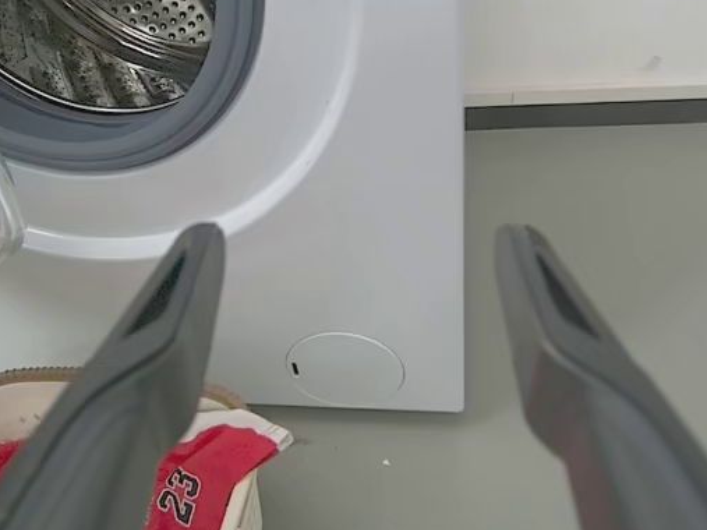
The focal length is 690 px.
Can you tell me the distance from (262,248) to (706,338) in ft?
1.715

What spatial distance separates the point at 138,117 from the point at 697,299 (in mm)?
664

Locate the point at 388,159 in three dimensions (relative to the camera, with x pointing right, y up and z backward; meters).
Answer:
(0.025, 0.078, -0.503)

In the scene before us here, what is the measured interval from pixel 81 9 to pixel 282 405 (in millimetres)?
566

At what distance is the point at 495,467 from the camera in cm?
68.7

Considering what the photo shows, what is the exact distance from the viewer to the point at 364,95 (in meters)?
0.469

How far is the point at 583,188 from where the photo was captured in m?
1.003

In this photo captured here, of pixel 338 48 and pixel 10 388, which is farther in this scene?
pixel 10 388

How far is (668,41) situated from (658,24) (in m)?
0.033

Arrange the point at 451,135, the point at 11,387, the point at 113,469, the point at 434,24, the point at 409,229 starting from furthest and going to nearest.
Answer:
the point at 11,387 → the point at 409,229 → the point at 451,135 → the point at 434,24 → the point at 113,469

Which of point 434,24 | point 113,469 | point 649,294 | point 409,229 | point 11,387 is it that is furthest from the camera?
point 649,294

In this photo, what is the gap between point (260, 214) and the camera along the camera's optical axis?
1.814ft

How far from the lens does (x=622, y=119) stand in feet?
3.617

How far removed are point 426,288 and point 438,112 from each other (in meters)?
0.171

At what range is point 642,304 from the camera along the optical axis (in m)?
0.825

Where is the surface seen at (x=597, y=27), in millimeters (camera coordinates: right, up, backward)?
(367, 360, -1015)

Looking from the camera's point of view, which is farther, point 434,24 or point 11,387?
point 11,387

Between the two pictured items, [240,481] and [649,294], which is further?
[649,294]

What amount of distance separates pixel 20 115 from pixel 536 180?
2.365 feet

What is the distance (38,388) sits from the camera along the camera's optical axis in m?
0.625

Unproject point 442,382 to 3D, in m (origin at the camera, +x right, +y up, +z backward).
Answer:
(0.084, -0.111, -0.671)

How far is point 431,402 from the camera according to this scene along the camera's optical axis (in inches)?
27.33

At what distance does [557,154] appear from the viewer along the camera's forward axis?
42.37 inches
